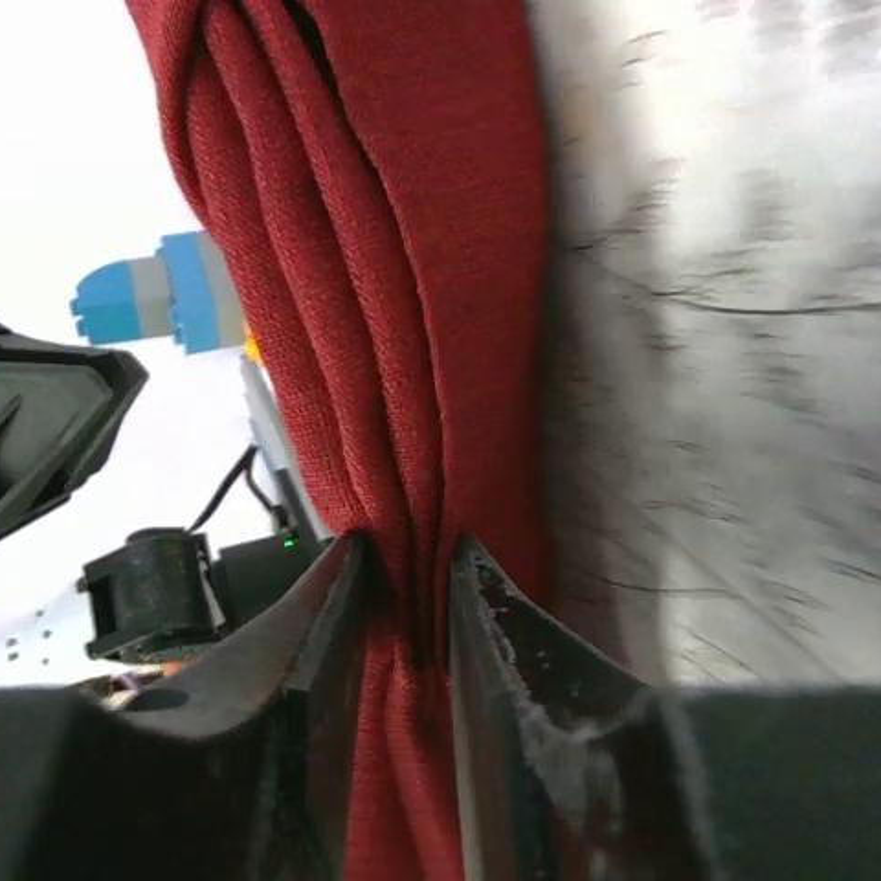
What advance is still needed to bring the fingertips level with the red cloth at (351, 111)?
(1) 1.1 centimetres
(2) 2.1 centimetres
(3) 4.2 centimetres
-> 3
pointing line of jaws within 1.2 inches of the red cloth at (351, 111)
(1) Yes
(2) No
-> 2
